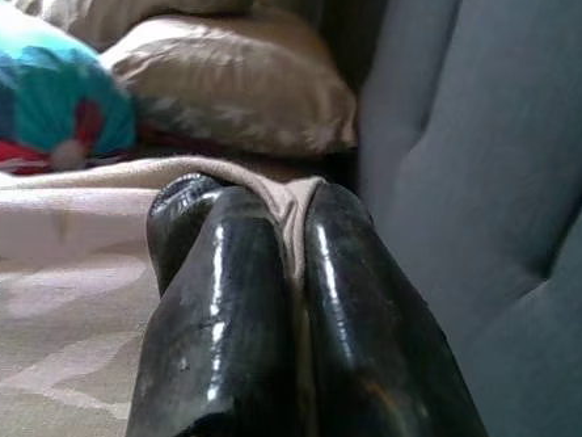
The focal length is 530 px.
The depth of pixel column 532, row 285 exceeds that of pixel column 429, row 316 by 27.5cm.
The depth of pixel column 76, row 87 exceeds that of pixel column 459, row 201 by 10.8cm.
The depth of pixel column 97, row 137 exceeds that of pixel column 348, row 255 by 51.5cm.
From pixel column 97, row 137 to pixel column 348, row 255 it is 57.3cm.
Pixel column 523, row 36 is at a depth of 38.7cm.
The distance of pixel column 459, row 201 from pixel column 523, row 36 is about 13.6cm.
